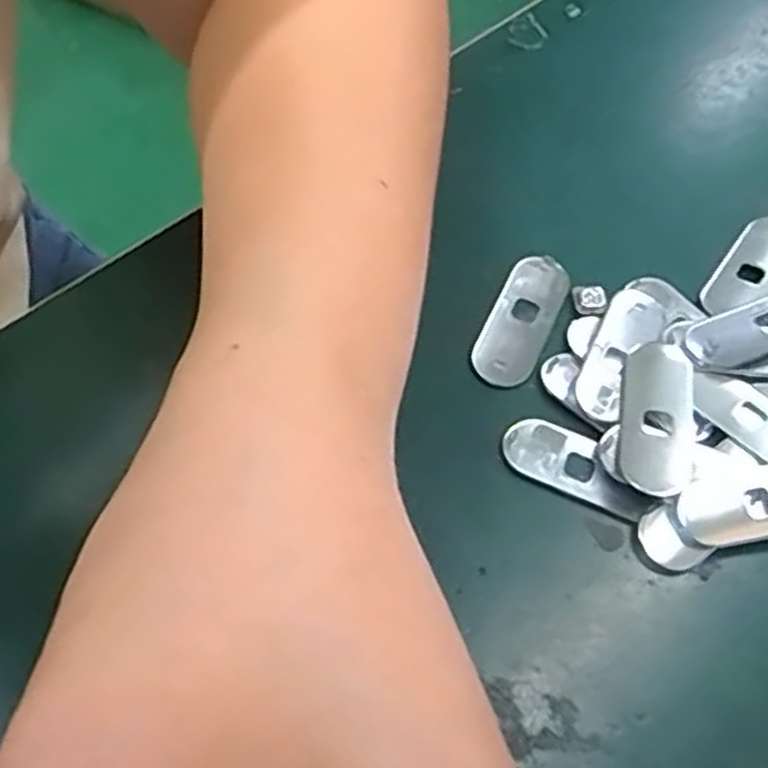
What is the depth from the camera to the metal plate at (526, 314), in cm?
24.9
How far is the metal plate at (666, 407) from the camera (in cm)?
22.9
